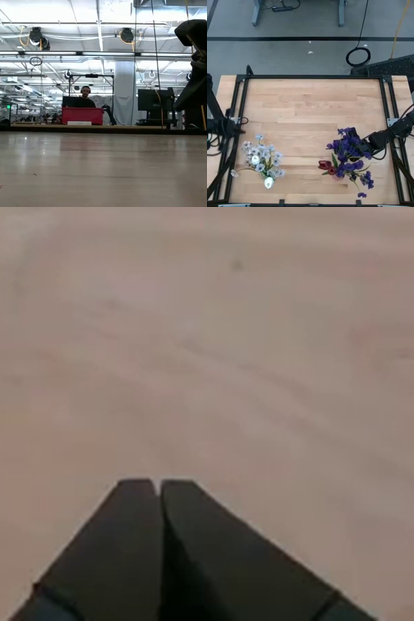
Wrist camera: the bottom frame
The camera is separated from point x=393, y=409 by sixteen centimetres.
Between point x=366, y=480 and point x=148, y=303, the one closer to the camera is point x=366, y=480.
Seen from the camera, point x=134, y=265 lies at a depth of twenty centimetres.
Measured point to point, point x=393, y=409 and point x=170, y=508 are eight centimetres apart.
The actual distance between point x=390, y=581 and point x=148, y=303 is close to eight centimetres.
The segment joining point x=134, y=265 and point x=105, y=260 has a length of one centimetre.
